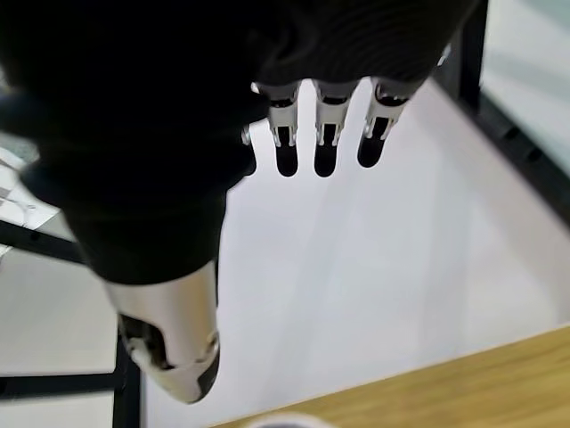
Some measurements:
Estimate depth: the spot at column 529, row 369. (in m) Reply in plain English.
The z-distance from the camera to the spot at column 529, row 369 is 0.208 meters.
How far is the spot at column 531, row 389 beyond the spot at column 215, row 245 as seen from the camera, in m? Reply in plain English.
The depth of the spot at column 531, row 389 exceeds that of the spot at column 215, row 245 by 0.134 meters.
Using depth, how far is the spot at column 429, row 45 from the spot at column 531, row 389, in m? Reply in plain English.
The 3D distance between the spot at column 429, row 45 and the spot at column 531, row 389 comes to 0.263 meters.
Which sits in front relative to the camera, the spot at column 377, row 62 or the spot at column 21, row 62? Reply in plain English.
Of the two, the spot at column 377, row 62 and the spot at column 21, row 62, the one nearest the camera is the spot at column 21, row 62.
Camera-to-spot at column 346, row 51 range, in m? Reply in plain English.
The spot at column 346, row 51 lies at roughly 0.059 meters from the camera.
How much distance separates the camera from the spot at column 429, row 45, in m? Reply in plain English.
The distance from the camera to the spot at column 429, row 45 is 0.062 meters.
